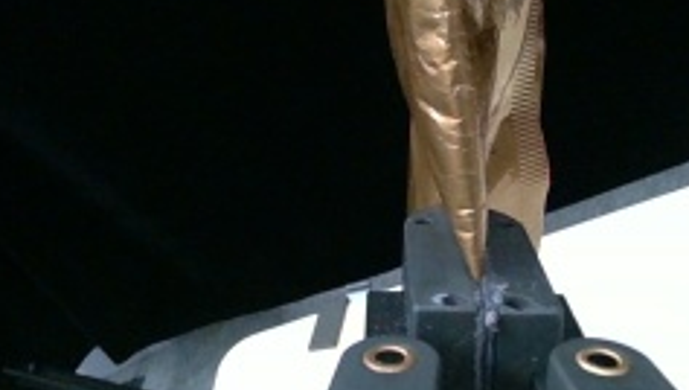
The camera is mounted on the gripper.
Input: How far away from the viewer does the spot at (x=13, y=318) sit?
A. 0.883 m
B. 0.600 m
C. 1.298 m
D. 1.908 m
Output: C
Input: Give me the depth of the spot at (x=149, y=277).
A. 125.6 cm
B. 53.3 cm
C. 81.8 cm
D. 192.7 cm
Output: A
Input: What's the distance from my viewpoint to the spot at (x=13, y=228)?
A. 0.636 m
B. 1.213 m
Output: B
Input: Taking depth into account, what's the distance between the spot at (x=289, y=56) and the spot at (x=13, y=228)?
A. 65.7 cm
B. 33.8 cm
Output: A
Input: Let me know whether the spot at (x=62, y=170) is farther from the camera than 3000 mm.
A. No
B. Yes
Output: A
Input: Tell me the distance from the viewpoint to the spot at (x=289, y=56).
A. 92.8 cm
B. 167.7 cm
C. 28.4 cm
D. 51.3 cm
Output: A
